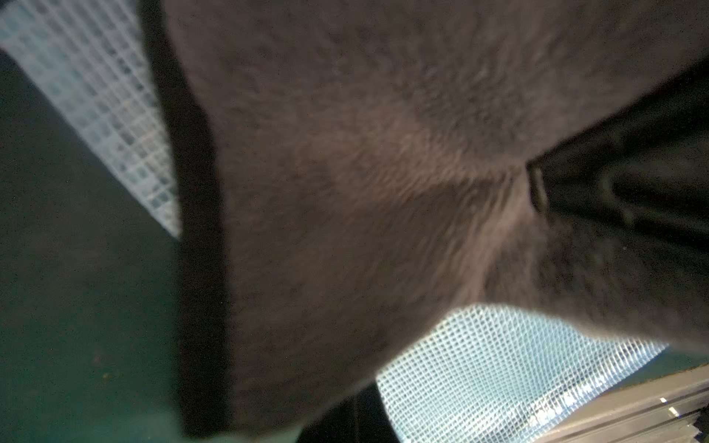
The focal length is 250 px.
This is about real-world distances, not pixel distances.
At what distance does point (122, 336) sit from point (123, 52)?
0.070 meters

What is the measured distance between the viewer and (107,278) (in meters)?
0.066

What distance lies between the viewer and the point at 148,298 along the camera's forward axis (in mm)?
70

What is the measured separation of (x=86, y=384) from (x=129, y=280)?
0.120 feet

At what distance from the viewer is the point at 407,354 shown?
0.103 meters

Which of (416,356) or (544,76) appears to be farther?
(416,356)

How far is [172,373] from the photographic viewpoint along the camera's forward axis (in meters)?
0.079

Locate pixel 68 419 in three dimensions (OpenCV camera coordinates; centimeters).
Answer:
(-8.7, 5.8, 7.6)

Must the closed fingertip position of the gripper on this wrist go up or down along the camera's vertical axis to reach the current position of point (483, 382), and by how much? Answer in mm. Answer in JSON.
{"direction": "down", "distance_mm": 24}

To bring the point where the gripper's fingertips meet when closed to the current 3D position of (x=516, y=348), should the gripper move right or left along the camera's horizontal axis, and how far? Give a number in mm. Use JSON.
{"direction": "right", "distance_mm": 76}

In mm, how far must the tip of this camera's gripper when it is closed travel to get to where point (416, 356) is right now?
28

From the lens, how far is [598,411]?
163 mm

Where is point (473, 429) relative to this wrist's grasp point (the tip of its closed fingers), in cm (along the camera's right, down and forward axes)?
(6.4, 5.5, 3.6)

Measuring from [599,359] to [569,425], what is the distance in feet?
0.212

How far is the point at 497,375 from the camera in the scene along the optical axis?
12.0cm

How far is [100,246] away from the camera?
6.3 cm

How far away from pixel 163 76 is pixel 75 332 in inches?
2.74

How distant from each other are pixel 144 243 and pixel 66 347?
0.038 meters

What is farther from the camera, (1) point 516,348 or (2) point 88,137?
(1) point 516,348

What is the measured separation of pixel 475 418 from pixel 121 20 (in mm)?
191

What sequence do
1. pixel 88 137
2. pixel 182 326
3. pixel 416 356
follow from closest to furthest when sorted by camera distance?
pixel 88 137 → pixel 182 326 → pixel 416 356

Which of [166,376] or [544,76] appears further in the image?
[166,376]

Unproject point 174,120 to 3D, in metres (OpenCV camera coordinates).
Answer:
(-0.042, -0.021, 0.058)

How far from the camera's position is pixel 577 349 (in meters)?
0.126

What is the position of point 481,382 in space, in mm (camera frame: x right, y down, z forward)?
(62, 75, 119)

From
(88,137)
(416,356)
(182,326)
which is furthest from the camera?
(416,356)

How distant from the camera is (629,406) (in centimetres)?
17.2
